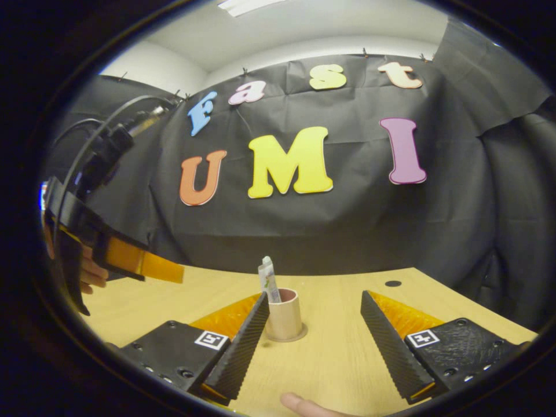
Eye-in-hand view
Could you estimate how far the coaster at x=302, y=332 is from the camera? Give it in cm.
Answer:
Estimated at 30.7 cm.
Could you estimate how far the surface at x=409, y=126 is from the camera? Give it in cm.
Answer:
Estimated at 52.3 cm.
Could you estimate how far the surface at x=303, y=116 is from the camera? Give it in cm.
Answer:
Estimated at 77.8 cm.
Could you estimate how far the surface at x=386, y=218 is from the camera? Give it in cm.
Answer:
Estimated at 57.1 cm.
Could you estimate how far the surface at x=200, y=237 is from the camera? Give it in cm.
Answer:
Estimated at 86.9 cm.
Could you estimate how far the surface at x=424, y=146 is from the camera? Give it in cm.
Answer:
Estimated at 49.9 cm.
